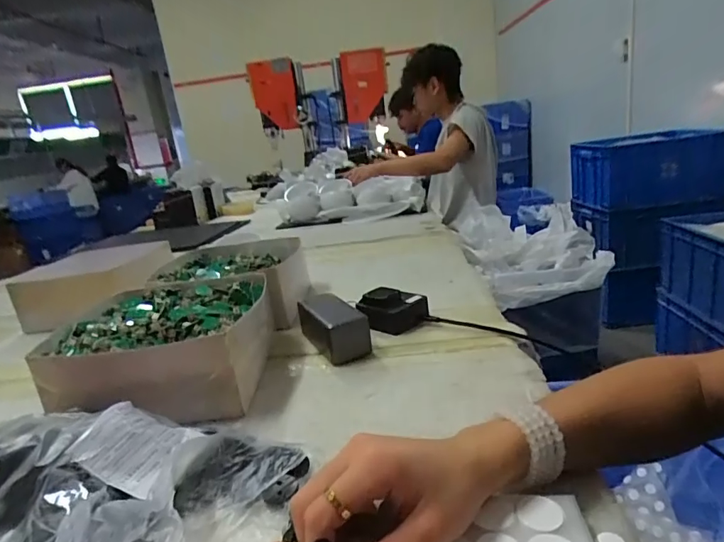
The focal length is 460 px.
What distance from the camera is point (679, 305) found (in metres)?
1.596

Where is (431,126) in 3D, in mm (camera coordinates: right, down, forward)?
(408, -843, 2698)

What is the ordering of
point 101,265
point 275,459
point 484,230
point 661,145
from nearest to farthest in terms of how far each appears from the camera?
point 275,459, point 101,265, point 484,230, point 661,145

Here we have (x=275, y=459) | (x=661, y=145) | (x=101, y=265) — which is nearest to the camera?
(x=275, y=459)

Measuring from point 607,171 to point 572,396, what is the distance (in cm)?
199.7

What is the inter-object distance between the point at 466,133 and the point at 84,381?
62.93 inches

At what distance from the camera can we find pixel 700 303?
1.523m

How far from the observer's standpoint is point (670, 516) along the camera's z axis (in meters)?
0.726

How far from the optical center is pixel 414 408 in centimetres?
45.0

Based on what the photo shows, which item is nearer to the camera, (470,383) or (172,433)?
(172,433)

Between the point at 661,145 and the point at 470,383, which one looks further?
the point at 661,145

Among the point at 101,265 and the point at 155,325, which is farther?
the point at 101,265

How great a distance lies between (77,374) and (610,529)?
17.99 inches

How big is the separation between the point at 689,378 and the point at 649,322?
6.721 feet

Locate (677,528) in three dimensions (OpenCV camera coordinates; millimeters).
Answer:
(485, 395, 710)

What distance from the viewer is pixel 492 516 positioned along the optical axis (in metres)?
0.287

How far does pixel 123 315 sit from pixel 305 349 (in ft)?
0.760

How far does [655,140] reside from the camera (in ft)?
6.697

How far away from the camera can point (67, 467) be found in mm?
344

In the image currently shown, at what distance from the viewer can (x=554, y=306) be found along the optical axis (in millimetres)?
1290

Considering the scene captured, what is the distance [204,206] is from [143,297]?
121.1 cm

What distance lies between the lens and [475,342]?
1.803 feet

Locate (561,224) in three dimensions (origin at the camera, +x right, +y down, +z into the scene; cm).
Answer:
(61.6, -14.4, 143.0)
